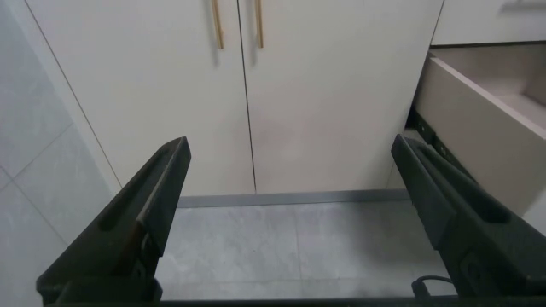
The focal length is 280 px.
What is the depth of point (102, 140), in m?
0.717
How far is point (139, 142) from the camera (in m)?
0.731
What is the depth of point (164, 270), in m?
0.799
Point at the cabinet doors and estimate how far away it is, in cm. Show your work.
Location: (255, 85)
Edges: (247, 96), (412, 96)
Size in the image = 412 - 247 = 165 px
Actual size ≈ 40.9 cm
Depth = focal length × actual size / size in the image = 280 × 40.9 / 165 = 69.4 cm
